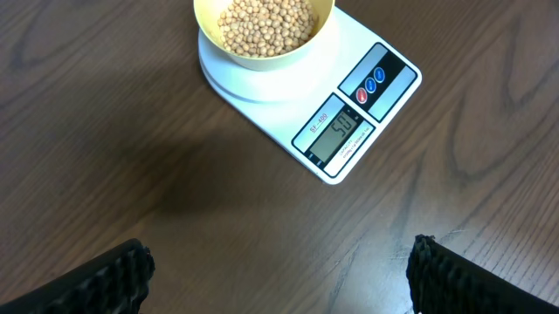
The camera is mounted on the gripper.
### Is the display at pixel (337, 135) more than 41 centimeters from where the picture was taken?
Nope.

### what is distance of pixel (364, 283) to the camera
26.4 centimeters.

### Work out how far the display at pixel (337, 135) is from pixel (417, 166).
Looks like 8.8 centimeters.

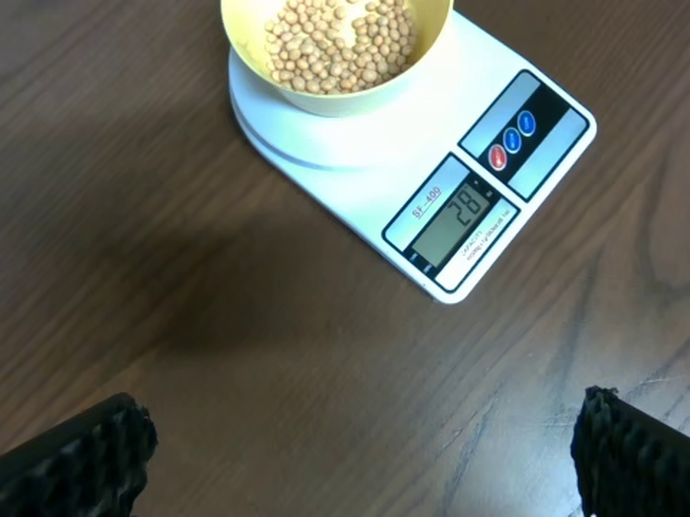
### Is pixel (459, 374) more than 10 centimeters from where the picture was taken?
Yep.

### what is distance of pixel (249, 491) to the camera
27.1 centimeters.

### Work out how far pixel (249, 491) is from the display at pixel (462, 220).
Looks like 20.1 centimeters.

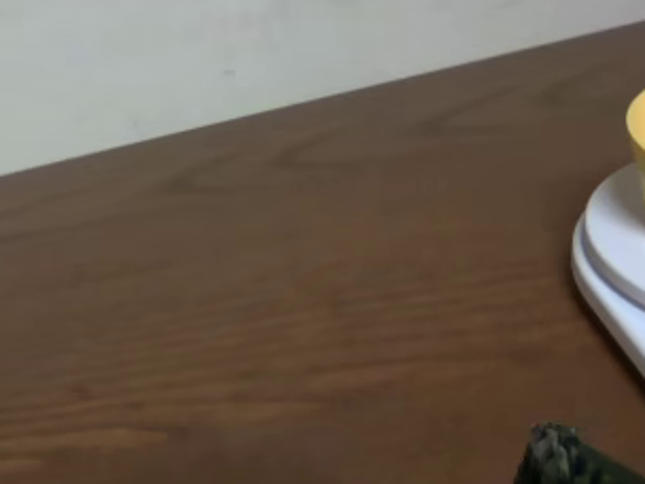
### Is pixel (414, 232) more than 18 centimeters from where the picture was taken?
Yep.

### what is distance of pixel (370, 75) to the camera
61.0 centimeters.

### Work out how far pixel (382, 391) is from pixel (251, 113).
Looks like 34.7 centimeters.

